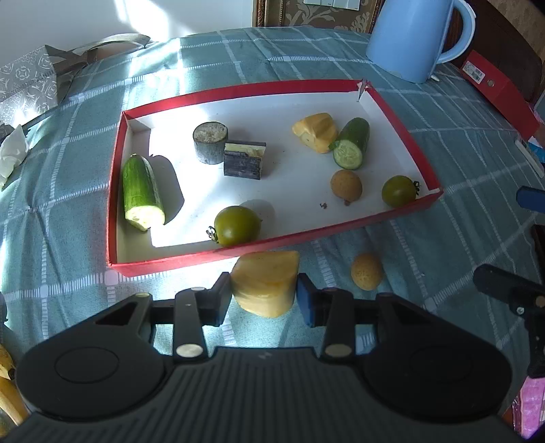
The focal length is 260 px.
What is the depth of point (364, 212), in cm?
23.3
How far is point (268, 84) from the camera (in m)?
0.274
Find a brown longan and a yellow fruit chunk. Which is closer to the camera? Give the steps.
Brown longan: at (345, 185), depth: about 22.0 cm
Yellow fruit chunk: at (265, 281), depth: about 13.4 cm
Compare the depths: 13.4 < 22.0
Closer to the camera: yellow fruit chunk
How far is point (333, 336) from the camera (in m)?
0.067
